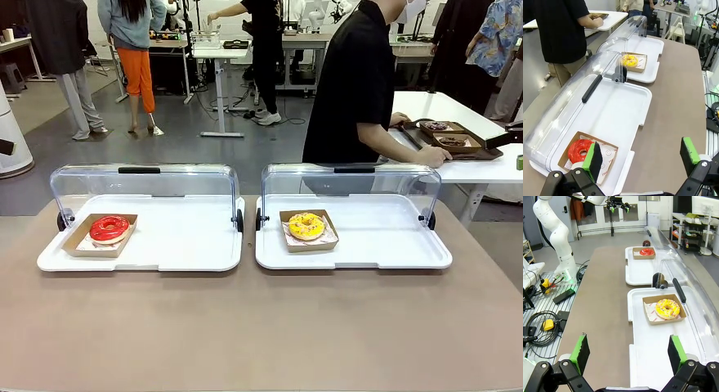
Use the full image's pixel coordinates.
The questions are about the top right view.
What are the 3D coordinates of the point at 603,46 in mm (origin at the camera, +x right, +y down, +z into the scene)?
(-71, -209, 574)

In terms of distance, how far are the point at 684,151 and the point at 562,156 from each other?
0.379 m

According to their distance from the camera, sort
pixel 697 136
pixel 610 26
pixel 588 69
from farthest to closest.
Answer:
pixel 610 26, pixel 697 136, pixel 588 69

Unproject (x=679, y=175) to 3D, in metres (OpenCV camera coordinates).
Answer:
(0.180, 0.240, 0.390)

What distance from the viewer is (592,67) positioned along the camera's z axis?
44.2 centimetres

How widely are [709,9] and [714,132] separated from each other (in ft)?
6.410

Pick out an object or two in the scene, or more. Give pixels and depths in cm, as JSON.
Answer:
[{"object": "red donut", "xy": [580, 150], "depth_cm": 40.8}]

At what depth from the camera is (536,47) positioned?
2700mm

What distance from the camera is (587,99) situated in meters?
0.331

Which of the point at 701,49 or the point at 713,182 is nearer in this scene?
the point at 713,182

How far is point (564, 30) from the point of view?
2.499 feet

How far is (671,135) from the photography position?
0.485 metres

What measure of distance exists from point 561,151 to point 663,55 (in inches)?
28.89

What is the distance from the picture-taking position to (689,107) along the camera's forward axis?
0.572 meters

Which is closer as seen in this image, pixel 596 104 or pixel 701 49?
pixel 596 104

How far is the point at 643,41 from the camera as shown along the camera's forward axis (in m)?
0.911

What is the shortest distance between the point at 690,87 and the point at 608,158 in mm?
496

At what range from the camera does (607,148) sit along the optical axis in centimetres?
43.8
